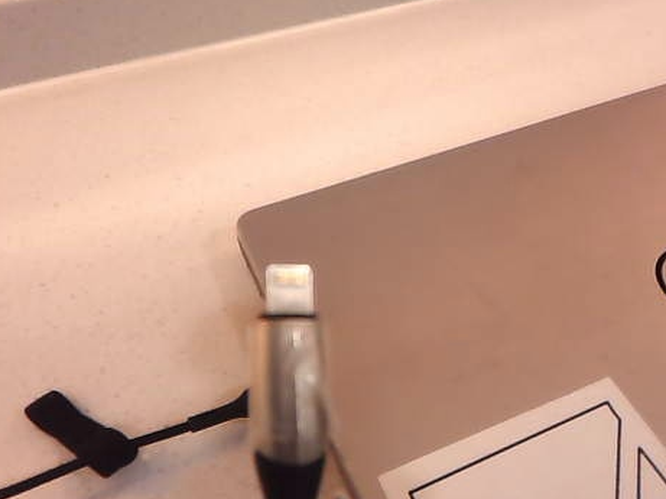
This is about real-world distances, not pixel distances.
Q: distance between the point at (298, 496) and the point at (280, 492)? 0.002 m.
Need depth of the point at (312, 3) from the camera. 0.418 m.
Looking from the camera, how much further away is the point at (136, 262) than the point at (298, 496)? 0.214 m.
What is the depth value of the point at (280, 492)? 0.081 m.
What's the range from the camera to the point at (347, 478)? 0.210 m.
